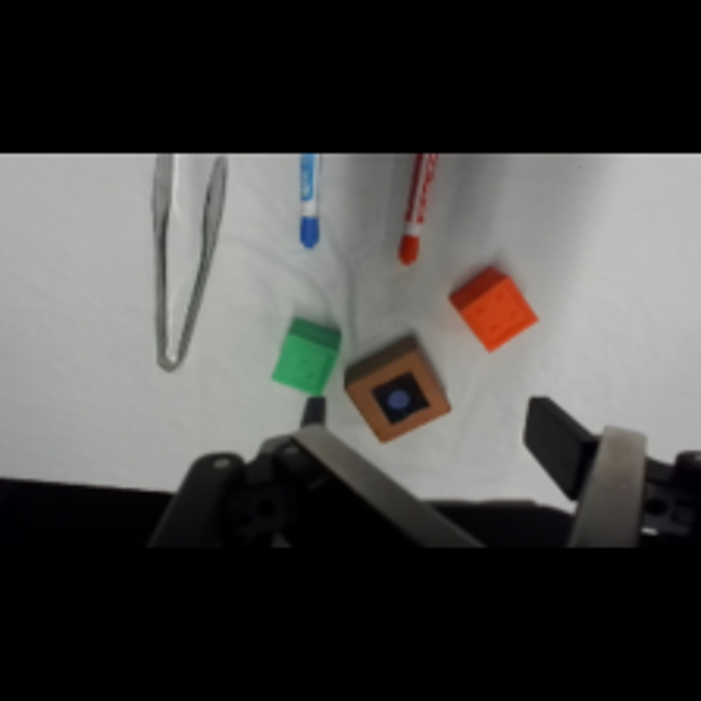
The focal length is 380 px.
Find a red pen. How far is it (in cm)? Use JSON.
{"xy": [414, 211], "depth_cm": 36.4}
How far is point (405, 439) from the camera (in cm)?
48.5
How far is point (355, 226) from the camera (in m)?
0.387
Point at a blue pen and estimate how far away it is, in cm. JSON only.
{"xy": [308, 204], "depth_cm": 36.8}
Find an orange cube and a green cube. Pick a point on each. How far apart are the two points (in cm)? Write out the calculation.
Orange cube: pixel (492, 308), depth: about 37.0 cm
Green cube: pixel (308, 355), depth: about 40.5 cm
Difference across the image: about 19.0 cm
Depth difference = 40.5 - 37.0 = 3.5 cm
Total distance = sqrt(difference across the image^2 + depth difference^2) = sqrt(19.0^2 + 3.5^2) = 19.3 cm
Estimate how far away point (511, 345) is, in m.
0.434
